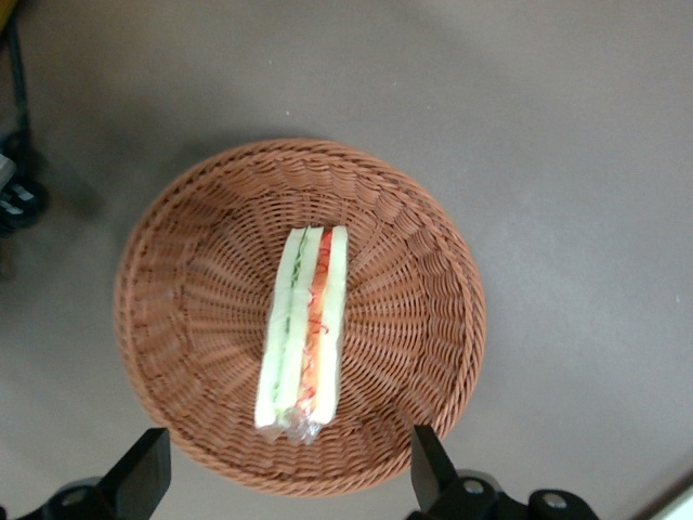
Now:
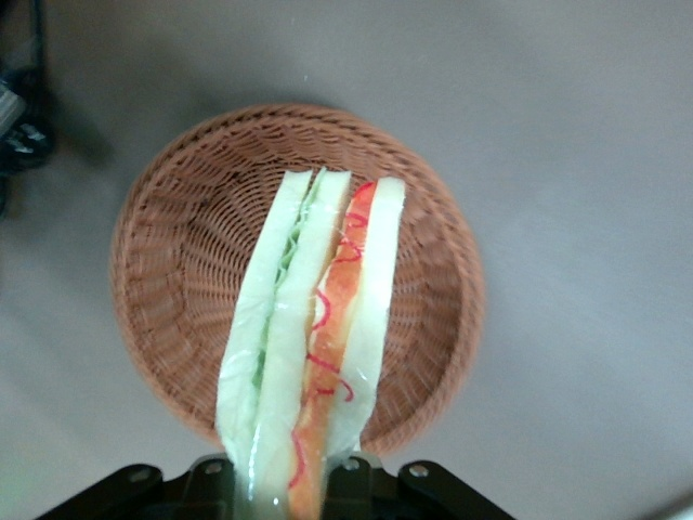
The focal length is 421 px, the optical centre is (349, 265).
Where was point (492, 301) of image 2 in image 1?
[490, 304]
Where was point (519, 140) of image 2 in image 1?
[495, 149]
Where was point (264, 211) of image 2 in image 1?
[262, 246]
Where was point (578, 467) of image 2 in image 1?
[593, 454]
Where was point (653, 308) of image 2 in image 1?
[640, 291]
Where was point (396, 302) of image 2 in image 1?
[400, 316]
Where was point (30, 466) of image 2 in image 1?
out of view
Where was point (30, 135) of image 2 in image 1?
[21, 196]
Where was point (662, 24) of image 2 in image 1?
[607, 34]
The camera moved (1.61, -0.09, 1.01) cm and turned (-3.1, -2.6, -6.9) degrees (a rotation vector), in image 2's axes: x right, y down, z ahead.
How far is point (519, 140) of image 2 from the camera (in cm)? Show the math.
Match in image 1: (495, 149)
Lens distortion: small
Without the rotation = (495, 149) rotated by (3.1, 2.6, 6.9) degrees = (534, 142)
Shift in x = 534 − 519 = 15 px
Pixels from centre = 534 − 349 = 185 px
Depth = (focal length × move right − pixels from centre × move ahead) ÷ shift = (421 × 1.61 − 185 × 1.01) ÷ 15 = (677.81 − 186.85) ÷ 15 = 490.96 ÷ 15 = 32.7 cm
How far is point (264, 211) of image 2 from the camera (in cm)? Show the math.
Match in image 1: (262, 246)
Lens distortion: small
Without the rotation = (262, 246) rotated by (3.1, 2.6, 6.9) degrees = (286, 214)
Shift in x = 286 − 264 = 22 px
Pixels from centre = 286 − 349 = -63 px
Depth = (focal length × move right − pixels from centre × move ahead) ÷ shift = (421 × 1.61 − (-63) × 1.01) ÷ 22 = (677.81 − (-63.63)) ÷ 22 = 741.44 ÷ 22 = 33.7 cm
